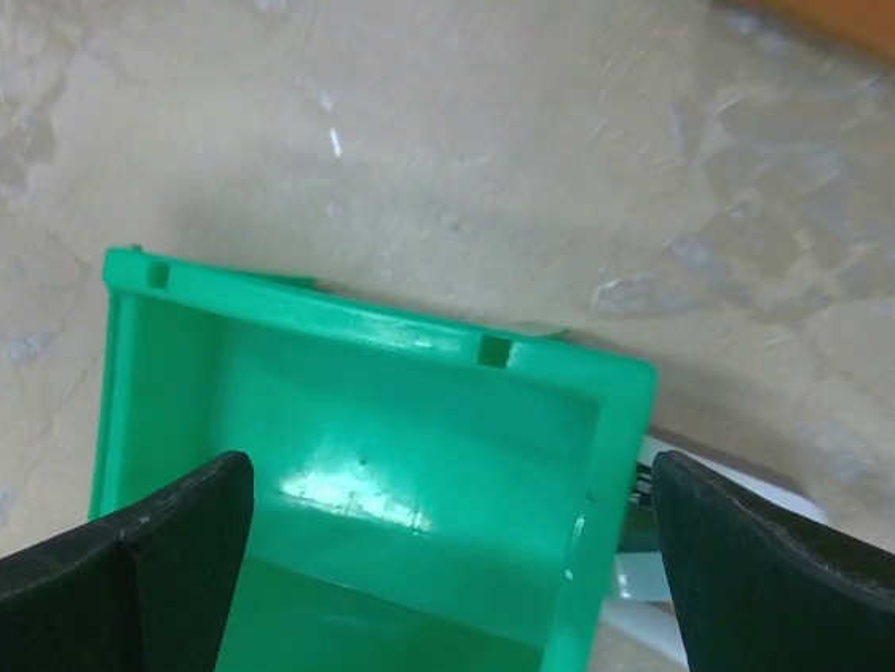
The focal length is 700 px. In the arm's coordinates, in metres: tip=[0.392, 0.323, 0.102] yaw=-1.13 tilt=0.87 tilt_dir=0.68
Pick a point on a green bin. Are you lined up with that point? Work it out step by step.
Green bin: at (437, 434)
Where the gripper would land, going straight down: (521, 426)
Offset right in the image ≈ -0.029 m
Offset up in the image ≈ -0.003 m
Image right, in the arm's axes = (cos(yaw), sin(yaw)) = (cos(-1.13), sin(-1.13)) = (0.427, -0.904)
Image up, in the arm's axes = (-sin(yaw), cos(yaw)) = (0.904, 0.427)
Move = offset right × image right + offset up × image up = -0.029 × (0.427, -0.904) + (-0.003) × (0.904, 0.427) = (-0.015, 0.025) m
Goal = tip + move = (0.392, 0.323) + (-0.015, 0.025) = (0.377, 0.348) m
Distance to move = √((-0.015)² + 0.025²) = 0.029 m
Lined up (within 0.02 m)? 0.029 ≥ 0.02, so no
